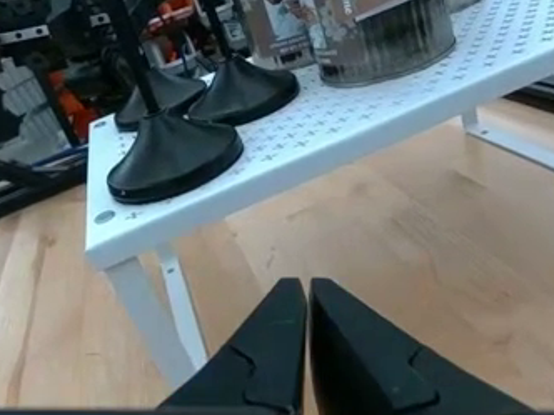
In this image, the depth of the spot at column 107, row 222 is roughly 24.0 cm.
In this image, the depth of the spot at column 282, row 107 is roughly 30.7 cm.
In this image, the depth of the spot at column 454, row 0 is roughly 36.2 cm.
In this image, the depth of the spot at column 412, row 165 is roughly 50.1 cm.
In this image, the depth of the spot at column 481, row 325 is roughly 31.3 cm.
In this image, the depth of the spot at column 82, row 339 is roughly 42.1 cm.
